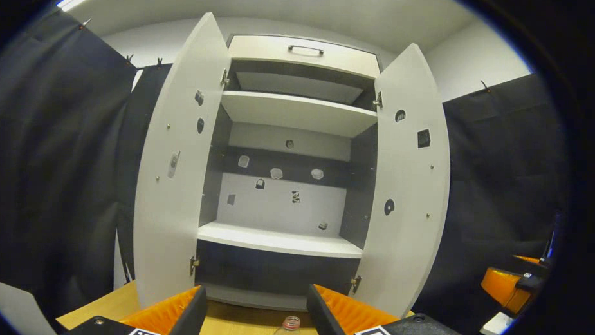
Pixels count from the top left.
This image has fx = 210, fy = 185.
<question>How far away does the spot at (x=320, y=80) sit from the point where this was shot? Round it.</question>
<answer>Roughly 67 cm from the viewpoint.</answer>
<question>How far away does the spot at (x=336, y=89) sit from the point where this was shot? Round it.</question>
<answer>Roughly 72 cm from the viewpoint.</answer>
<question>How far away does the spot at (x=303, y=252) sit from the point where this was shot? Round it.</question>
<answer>Roughly 48 cm from the viewpoint.</answer>
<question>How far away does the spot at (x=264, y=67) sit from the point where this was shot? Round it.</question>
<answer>Roughly 61 cm from the viewpoint.</answer>
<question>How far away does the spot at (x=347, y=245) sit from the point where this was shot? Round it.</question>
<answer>Roughly 59 cm from the viewpoint.</answer>
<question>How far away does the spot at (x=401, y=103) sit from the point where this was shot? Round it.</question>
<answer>Roughly 43 cm from the viewpoint.</answer>
